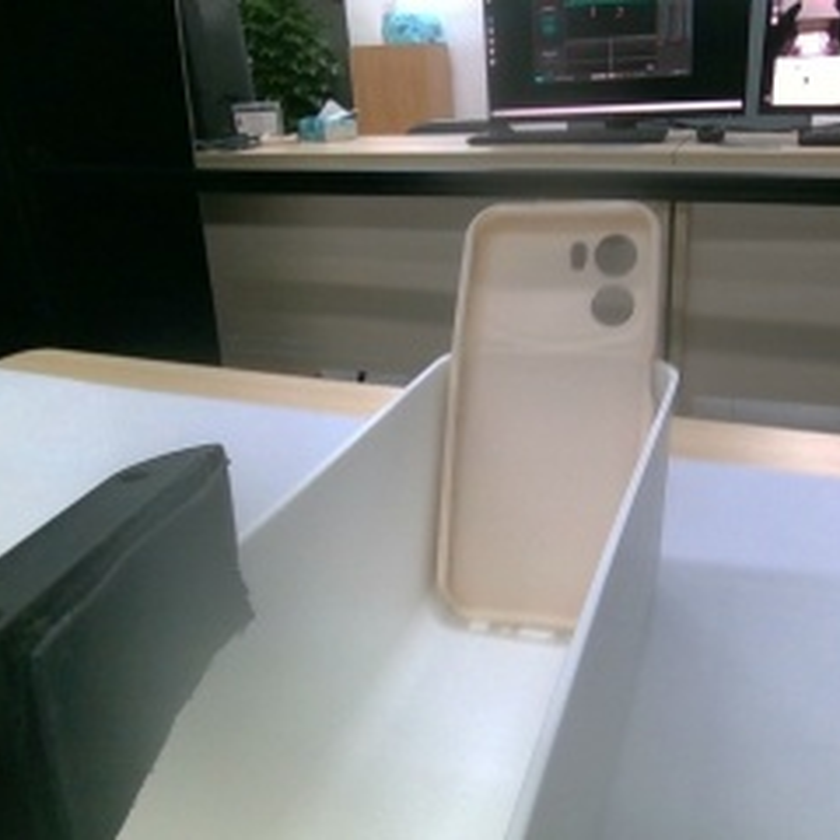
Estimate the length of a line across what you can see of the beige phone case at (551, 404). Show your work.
True size ≈ 16.9 cm
Endpoints: (535, 623), (567, 204)
Size in pixels = sqrt((567 - 535)^2 + (623 - 204)^2) = 420 px
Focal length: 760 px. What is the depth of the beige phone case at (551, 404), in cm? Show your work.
Depth = focal length * true size / size in pixels = 760 * 16.9 / 420 = 30.6 cm
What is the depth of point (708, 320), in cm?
152.5
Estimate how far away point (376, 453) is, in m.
0.26
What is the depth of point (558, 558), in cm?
30.2
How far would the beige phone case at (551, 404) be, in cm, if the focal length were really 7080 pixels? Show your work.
Depth = focal length * true size / size in pixels = 7080 * 16.9 / 420 = 284.9 cm
